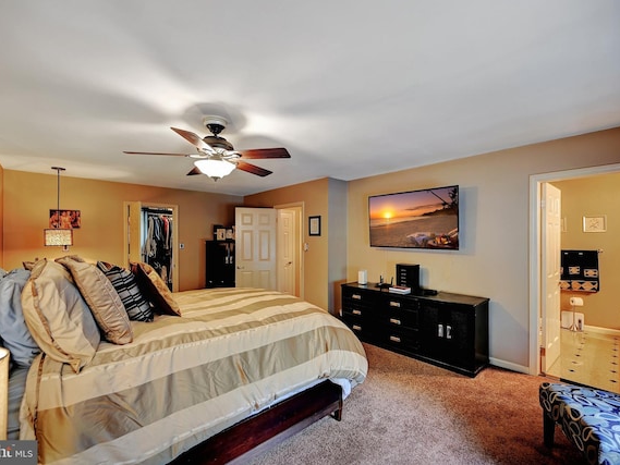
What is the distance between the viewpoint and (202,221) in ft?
19.2

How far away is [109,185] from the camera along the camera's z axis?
15.7ft

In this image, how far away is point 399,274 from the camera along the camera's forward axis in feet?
12.3

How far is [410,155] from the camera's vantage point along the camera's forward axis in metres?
3.34

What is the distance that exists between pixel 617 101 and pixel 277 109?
2413mm

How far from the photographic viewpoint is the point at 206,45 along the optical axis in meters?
1.43

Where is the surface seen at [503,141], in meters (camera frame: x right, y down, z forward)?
(1.92, -0.91, 2.84)

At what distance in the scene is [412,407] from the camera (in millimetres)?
2364

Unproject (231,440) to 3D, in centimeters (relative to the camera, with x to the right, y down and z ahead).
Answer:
(-45, 118, 163)

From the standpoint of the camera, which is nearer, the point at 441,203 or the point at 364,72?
the point at 364,72

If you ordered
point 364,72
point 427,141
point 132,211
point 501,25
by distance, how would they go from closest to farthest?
point 501,25 → point 364,72 → point 427,141 → point 132,211

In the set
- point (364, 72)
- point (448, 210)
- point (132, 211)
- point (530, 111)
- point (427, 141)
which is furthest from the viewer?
point (132, 211)

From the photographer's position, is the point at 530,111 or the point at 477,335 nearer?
the point at 530,111

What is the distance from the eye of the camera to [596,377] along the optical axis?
9.41 ft

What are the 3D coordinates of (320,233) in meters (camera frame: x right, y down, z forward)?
(0.17, 0.02, 4.59)

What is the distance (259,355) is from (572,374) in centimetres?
329

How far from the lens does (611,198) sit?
12.9 feet

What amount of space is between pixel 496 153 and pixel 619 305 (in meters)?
2.95

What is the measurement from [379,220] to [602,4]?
3017mm

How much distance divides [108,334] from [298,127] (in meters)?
1.99

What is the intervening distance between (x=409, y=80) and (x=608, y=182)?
4.11m

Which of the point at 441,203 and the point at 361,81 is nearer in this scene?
the point at 361,81

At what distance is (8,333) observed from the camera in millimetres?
1289
